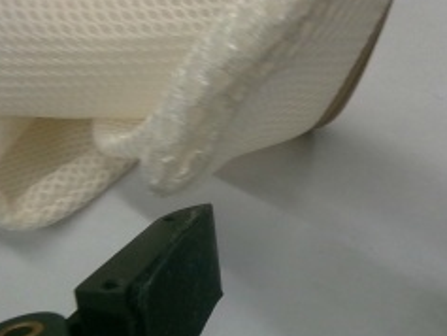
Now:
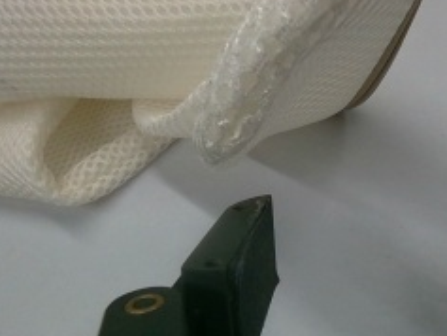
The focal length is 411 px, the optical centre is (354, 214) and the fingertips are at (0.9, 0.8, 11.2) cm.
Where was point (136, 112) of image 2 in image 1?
[96, 131]
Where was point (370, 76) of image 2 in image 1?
[336, 98]
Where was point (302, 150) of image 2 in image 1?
[270, 168]
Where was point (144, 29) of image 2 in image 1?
[101, 48]
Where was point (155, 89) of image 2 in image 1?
[116, 108]
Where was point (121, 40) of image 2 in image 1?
[77, 59]
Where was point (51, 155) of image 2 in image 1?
[5, 176]
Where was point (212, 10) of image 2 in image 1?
[173, 29]
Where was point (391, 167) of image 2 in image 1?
[361, 185]
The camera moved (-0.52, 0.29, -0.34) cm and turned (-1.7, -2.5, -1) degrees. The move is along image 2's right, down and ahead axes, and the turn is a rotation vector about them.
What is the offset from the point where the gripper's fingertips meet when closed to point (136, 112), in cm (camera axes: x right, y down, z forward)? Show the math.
Same point in image 1: (96, 131)
Lens distortion: small
Corrected for the turn = (96, 131) rotated by (1.7, 2.5, 1) degrees = (120, 116)
Shift in x = 120 - 136 = -16 px
Pixels from centre = 120 - 354 = -234 px
Depth = (focal length * move right - pixels from centre * move ahead) / shift = (411 * (-0.52) - (-234) * (-0.34)) / (-16) = (-213.72 - 79.56) / (-16) = -293.28 / (-16) = 18.3 cm
Right of the camera = (x - centre x) * depth / focal length = (136 - 354) * 18.3 / 411 = -9.7 cm
Down from the camera = (y - centre y) * depth / focal length = (112 - 214) * 18.3 / 411 = -4.5 cm
Offset = (right, down, depth) - fingertips = (-9.7, -4.5, 18.3) - (0.9, 0.8, 11.2) = (-10.6, -5.3, 7.1) cm
Between the fingers? no
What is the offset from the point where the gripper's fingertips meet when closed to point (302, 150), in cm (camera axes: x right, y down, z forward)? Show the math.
Same point in image 1: (270, 168)
Lens distortion: small
Corrected for the turn = (270, 168) rotated by (1.7, 2.5, 1) degrees = (289, 155)
Shift in x = 289 - 302 = -13 px
Pixels from centre = 289 - 354 = -65 px
Depth = (focal length * move right - pixels from centre * move ahead) / shift = (411 * (-0.52) - (-65) * (-0.34)) / (-13) = (-213.72 - 22.1) / (-13) = -235.82 / (-13) = 18.1 cm
Right of the camera = (x - centre x) * depth / focal length = (302 - 354) * 18.1 / 411 = -2.3 cm
Down from the camera = (y - centre y) * depth / focal length = (150 - 214) * 18.1 / 411 = -2.8 cm
Offset = (right, down, depth) - fingertips = (-2.3, -2.8, 18.1) - (0.9, 0.8, 11.2) = (-3.2, -3.6, 6.9) cm
Between the fingers? no
